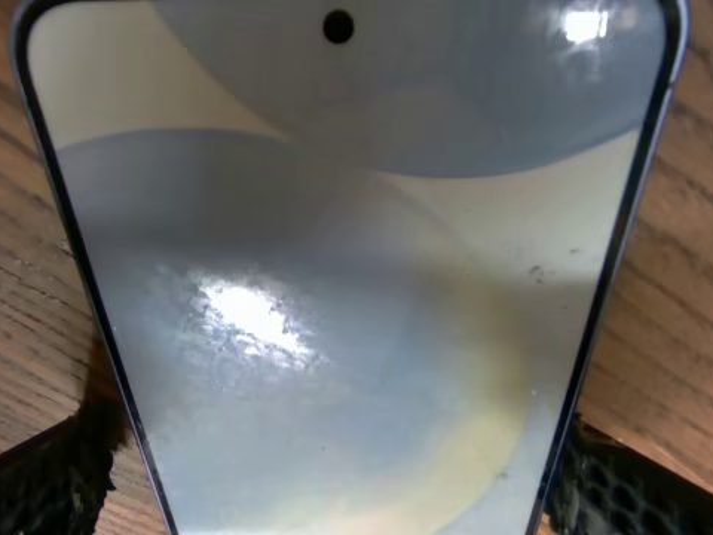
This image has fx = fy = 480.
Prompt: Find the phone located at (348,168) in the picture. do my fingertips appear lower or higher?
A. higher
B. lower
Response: B. lower

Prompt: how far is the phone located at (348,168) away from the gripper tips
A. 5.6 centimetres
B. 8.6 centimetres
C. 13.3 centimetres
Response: A. 5.6 centimetres

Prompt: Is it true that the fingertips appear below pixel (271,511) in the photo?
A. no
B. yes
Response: A. no

